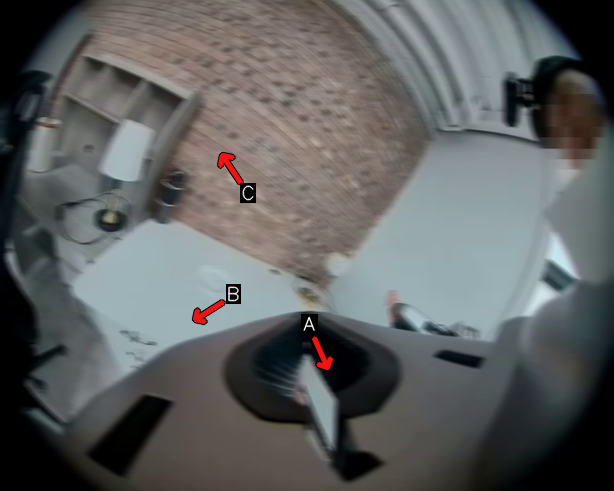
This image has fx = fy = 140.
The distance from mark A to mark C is 83 cm.
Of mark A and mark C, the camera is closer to mark A.
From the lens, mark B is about 34 cm away.
